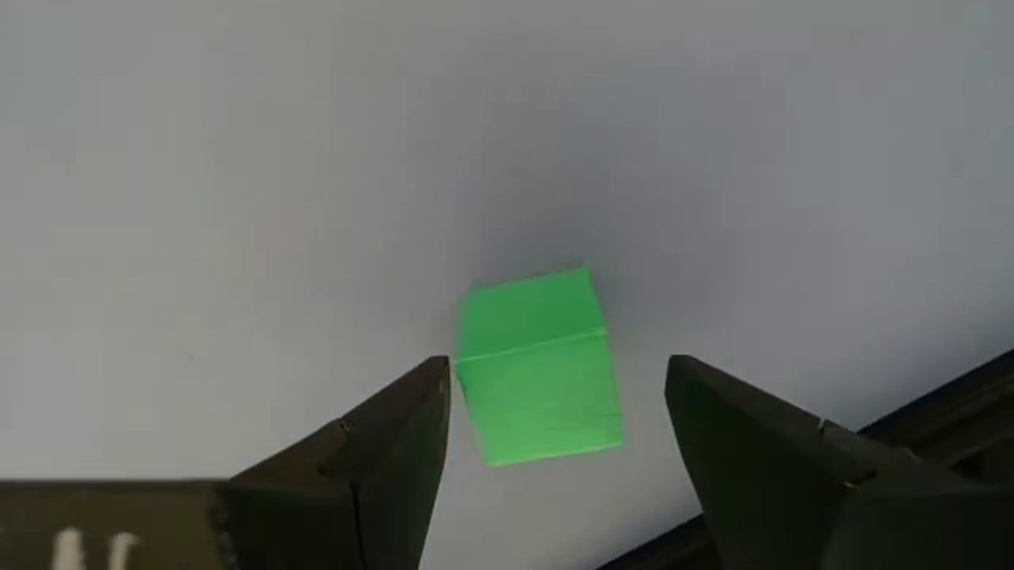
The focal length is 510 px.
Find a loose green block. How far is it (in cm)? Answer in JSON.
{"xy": [539, 368], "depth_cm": 10.2}
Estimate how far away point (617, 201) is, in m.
0.114
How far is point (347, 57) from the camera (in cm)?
10.2
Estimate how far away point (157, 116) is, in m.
0.109
